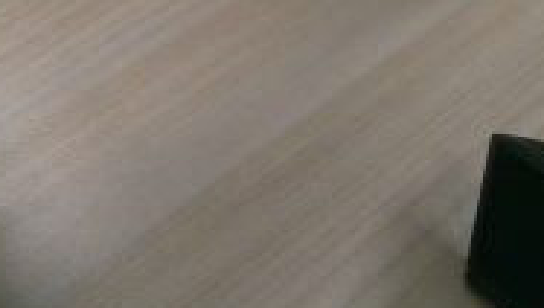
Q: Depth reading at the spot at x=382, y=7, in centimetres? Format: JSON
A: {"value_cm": 13}
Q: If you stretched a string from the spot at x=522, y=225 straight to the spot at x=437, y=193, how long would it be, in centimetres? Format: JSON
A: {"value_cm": 3}
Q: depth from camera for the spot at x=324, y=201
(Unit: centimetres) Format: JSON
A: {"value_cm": 11}
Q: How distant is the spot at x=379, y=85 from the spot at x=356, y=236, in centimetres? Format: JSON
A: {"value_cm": 3}
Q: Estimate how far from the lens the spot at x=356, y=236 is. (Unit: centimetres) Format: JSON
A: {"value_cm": 11}
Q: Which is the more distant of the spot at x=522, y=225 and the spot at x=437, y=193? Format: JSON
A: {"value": "spot at x=437, y=193"}
